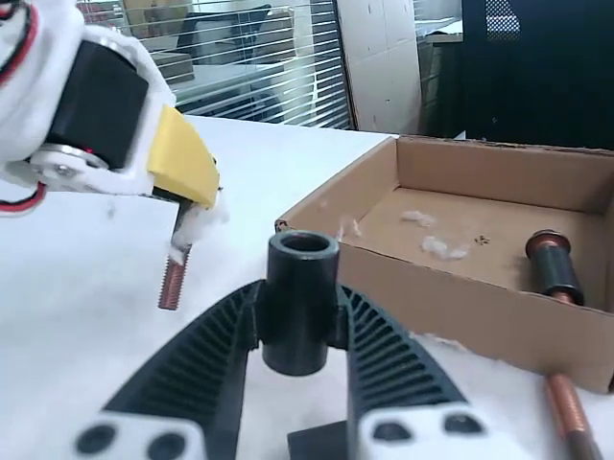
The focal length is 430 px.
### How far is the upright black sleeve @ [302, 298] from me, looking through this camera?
11.6 centimetres

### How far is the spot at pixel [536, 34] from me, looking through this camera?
53.0 centimetres

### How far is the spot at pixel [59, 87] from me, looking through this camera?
11.0 centimetres

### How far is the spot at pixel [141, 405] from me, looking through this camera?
8.1 centimetres

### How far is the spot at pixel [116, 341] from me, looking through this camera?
23.0 centimetres

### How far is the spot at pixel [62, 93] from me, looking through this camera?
11.3 centimetres

